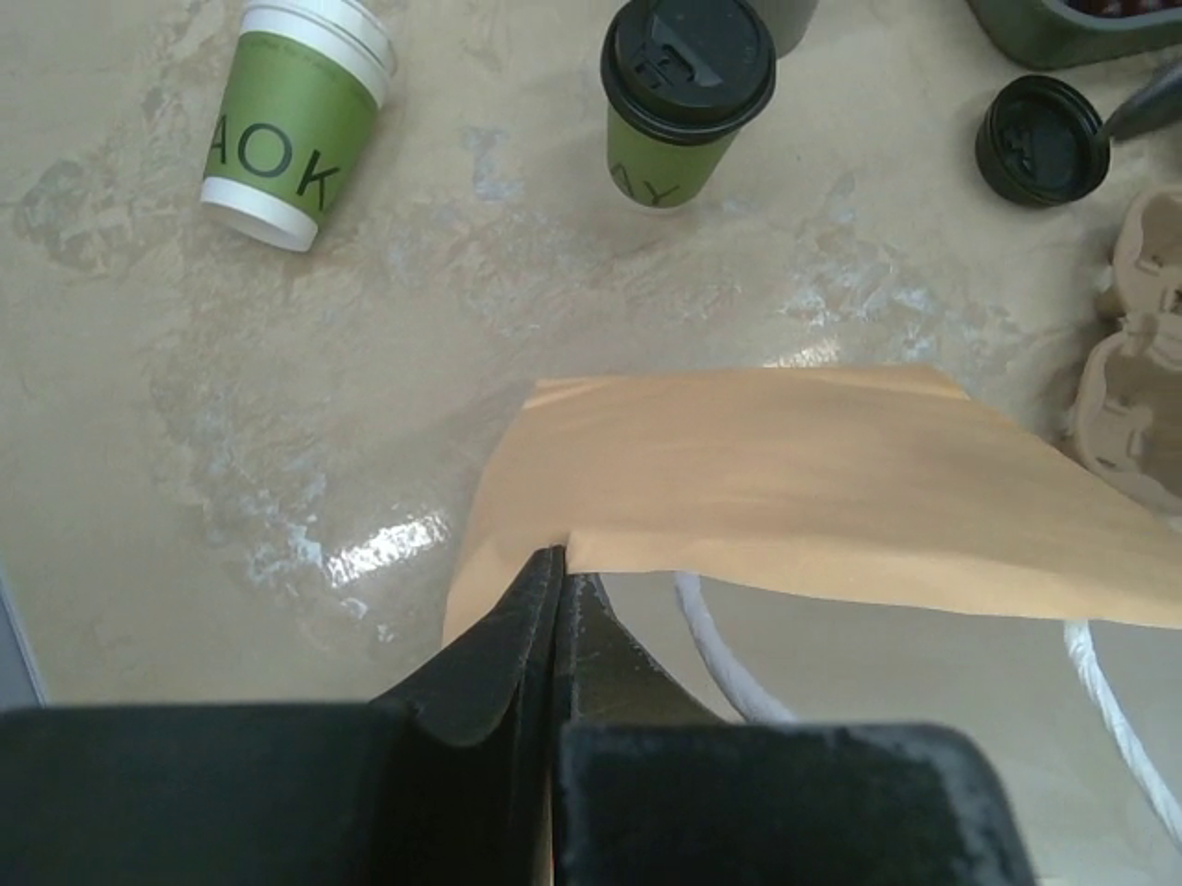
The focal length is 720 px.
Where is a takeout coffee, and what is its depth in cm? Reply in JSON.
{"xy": [686, 95], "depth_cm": 35.4}
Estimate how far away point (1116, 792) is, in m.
0.418
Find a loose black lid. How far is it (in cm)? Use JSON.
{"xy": [1044, 139], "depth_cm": 49.5}
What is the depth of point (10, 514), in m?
0.402
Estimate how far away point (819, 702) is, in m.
0.419
